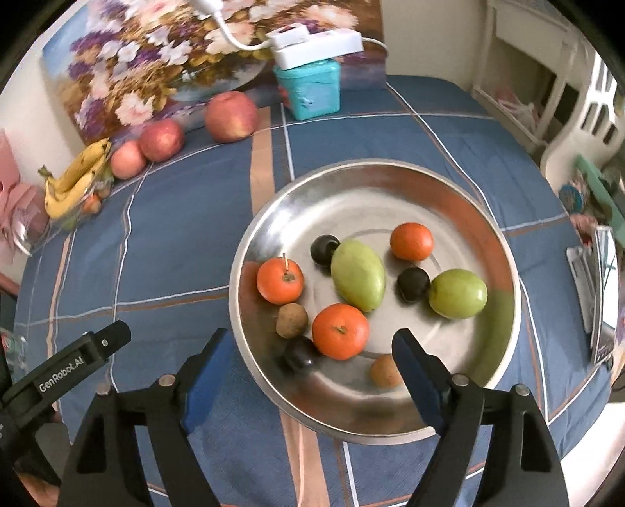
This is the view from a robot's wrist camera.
farther item, the teal box at 309,92 vs the round steel plate at 391,195: the teal box
distance the round steel plate at 391,195 to the teal box at 309,92: 19 centimetres
pixel 361,298 z-depth: 17 centimetres
Distance (pixel 434,98, pixel 165,388): 50 centimetres
camera range to pixel 324,293: 20 centimetres
less depth (pixel 434,98 vs pixel 424,390): pixel 424,390
pixel 447,272 distance from viewpoint: 16 centimetres
